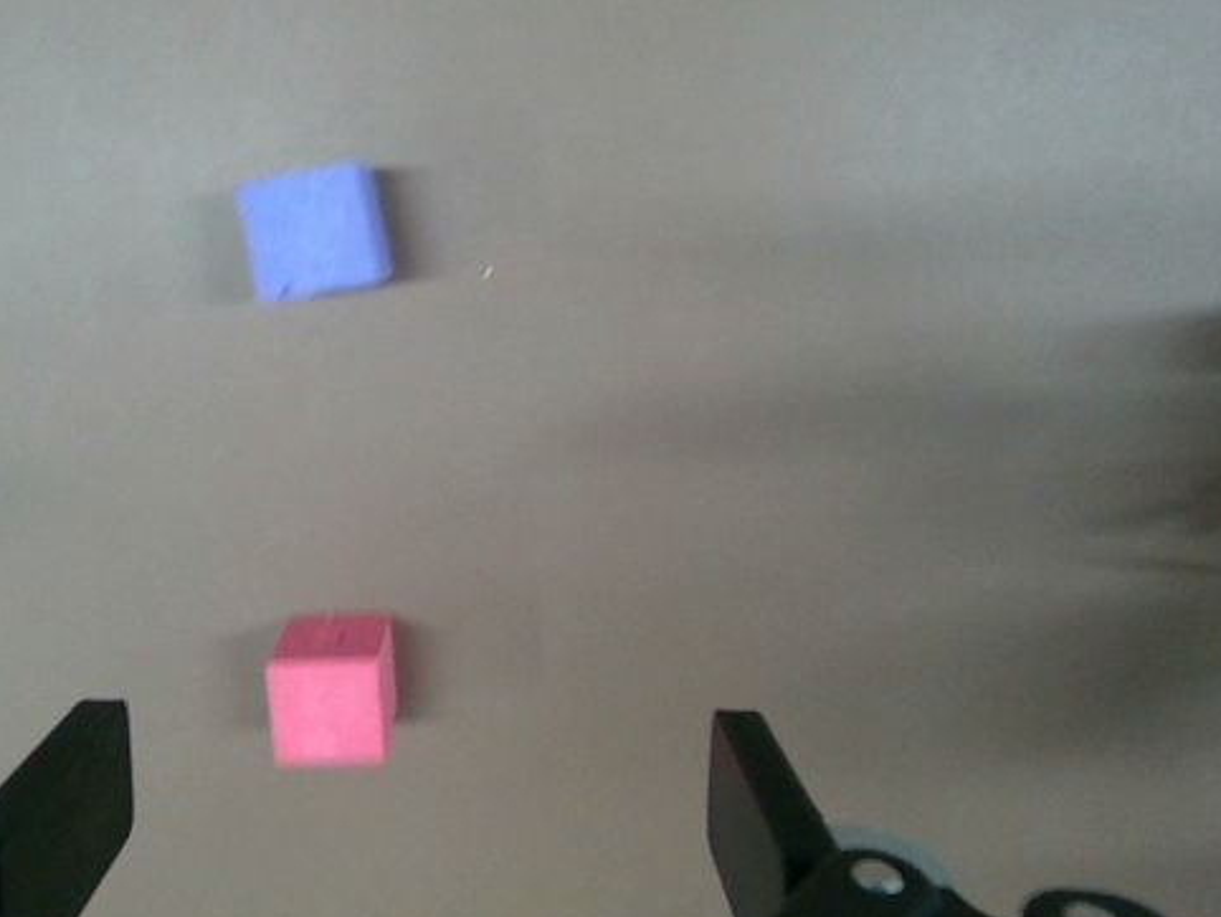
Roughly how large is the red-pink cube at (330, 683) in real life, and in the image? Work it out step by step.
Actual size ≈ 8.2 cm
Edge pixels: (330, 614), (330, 763)
Size in pixels = 763 - 614 = 149 px
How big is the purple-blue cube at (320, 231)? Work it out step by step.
Actual size ≈ 6.8 cm
Edge pixels: (247, 246), (384, 218)
Size in pixels = sqrt((384 - 247)^2 + (246 - 218)^2) = 140 px
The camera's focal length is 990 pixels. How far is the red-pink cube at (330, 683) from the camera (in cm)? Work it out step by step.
Distance from the camera = focal length * actual size / size in pixels = 990 * 8.2 / 149 = 54.5 cm
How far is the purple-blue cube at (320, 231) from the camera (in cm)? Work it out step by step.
Distance from the camera = focal length * actual size / size in pixels = 990 * 6.8 / 140 = 48.1 cm
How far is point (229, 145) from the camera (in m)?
0.52
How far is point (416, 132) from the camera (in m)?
0.52
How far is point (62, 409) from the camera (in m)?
0.56
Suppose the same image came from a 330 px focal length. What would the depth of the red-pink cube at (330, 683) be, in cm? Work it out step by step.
Distance from the camera = focal length * actual size / size in pixels = 330 * 8.2 / 149 = 18.2 cm
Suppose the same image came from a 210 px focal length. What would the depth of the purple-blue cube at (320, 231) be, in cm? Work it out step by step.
Distance from the camera = focal length * actual size / size in pixels = 210 * 6.8 / 140 = 10.2 cm
